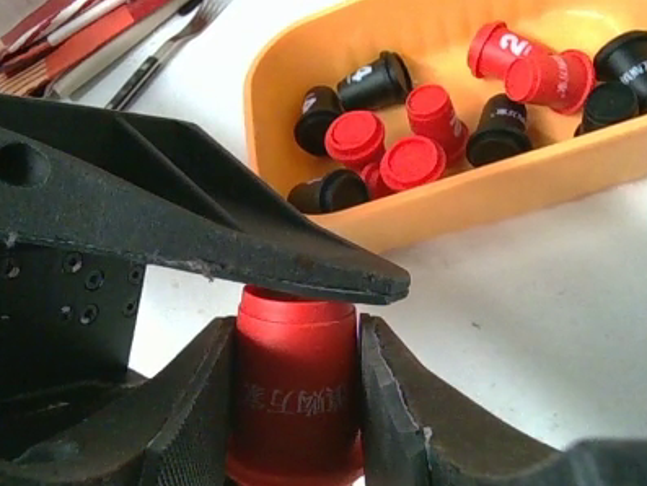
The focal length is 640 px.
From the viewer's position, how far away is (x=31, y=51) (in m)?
0.58

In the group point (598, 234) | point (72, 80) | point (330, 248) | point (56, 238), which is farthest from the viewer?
point (72, 80)

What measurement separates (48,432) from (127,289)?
0.04m

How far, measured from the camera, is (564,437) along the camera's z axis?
300 mm

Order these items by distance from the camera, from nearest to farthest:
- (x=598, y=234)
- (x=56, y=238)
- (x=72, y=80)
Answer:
(x=56, y=238) < (x=598, y=234) < (x=72, y=80)

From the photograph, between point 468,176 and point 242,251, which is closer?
point 242,251

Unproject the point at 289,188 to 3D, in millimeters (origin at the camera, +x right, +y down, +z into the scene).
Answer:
(-21, -33, 396)

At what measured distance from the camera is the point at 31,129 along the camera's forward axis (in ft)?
0.42

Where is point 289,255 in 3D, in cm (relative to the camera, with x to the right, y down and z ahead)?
(-0.7, 0.3, 12.9)

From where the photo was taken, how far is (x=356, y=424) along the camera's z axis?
0.442 ft

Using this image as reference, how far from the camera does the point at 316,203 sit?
0.34m

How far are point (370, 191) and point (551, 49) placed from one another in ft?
0.52

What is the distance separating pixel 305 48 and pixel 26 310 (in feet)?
1.02

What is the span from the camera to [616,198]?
0.35 m

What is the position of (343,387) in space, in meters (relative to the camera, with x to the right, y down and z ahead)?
(0.004, 0.030, 0.132)

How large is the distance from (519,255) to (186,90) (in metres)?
0.31

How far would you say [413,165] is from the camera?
354 mm

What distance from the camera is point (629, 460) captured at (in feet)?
0.11

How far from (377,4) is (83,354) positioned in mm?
312

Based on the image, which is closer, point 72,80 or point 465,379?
point 465,379

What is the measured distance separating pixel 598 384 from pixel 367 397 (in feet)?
0.76

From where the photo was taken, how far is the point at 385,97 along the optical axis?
1.377 ft
